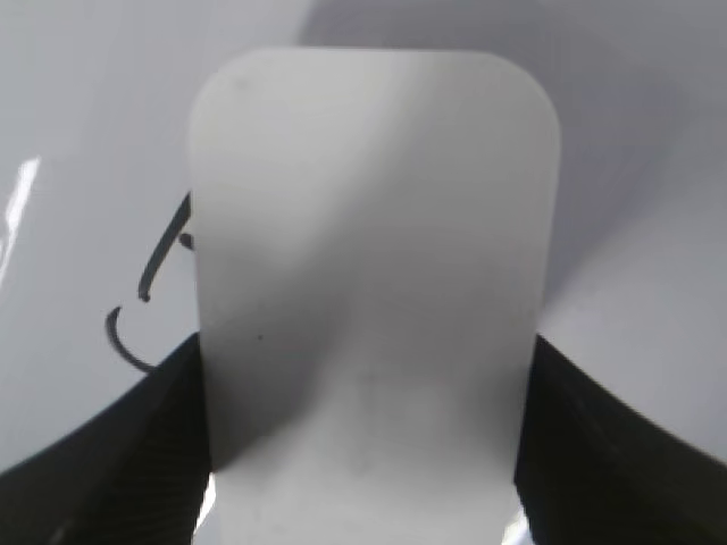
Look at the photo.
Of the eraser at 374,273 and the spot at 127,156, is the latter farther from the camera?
Yep
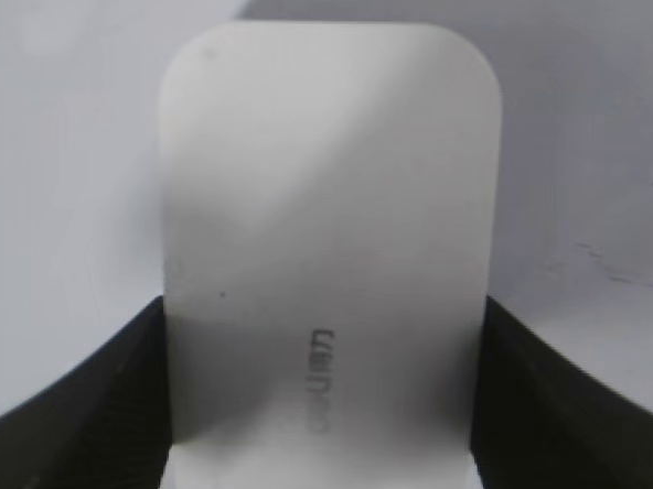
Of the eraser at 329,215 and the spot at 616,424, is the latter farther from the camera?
Nope
